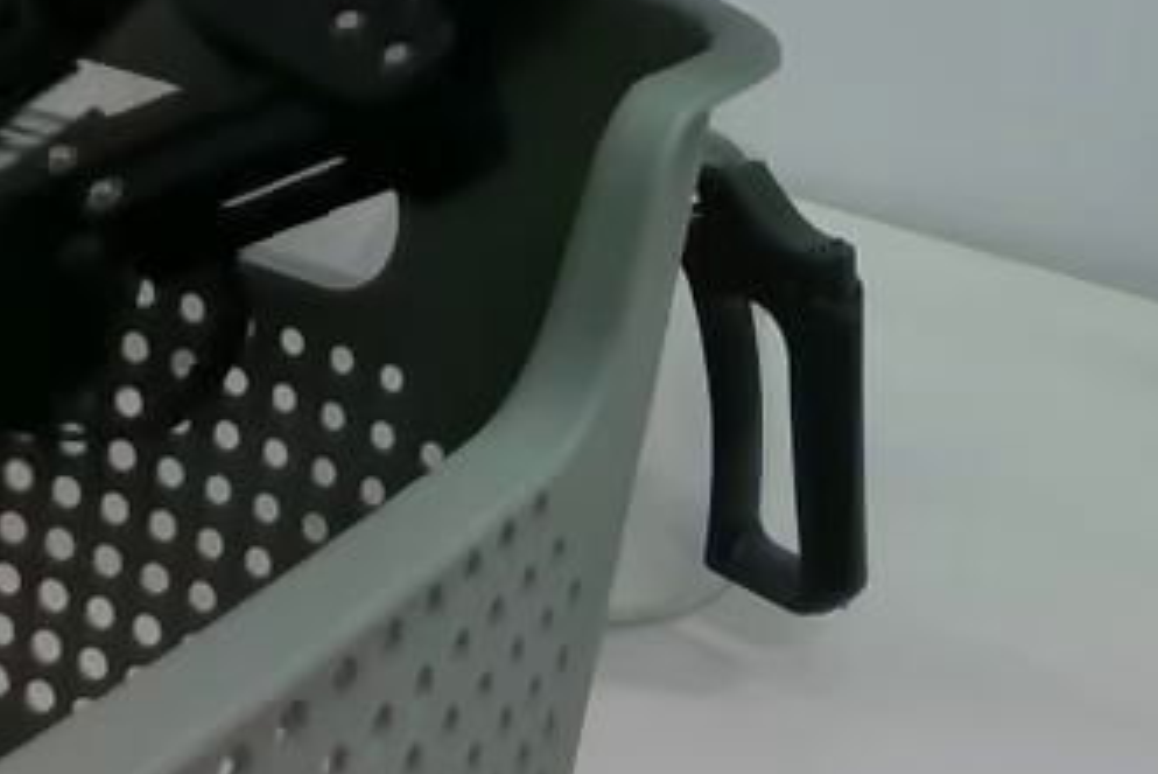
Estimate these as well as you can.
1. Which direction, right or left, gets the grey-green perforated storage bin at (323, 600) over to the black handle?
right
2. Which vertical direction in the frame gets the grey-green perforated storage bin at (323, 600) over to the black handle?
up
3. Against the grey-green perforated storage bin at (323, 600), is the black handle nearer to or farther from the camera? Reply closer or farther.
farther
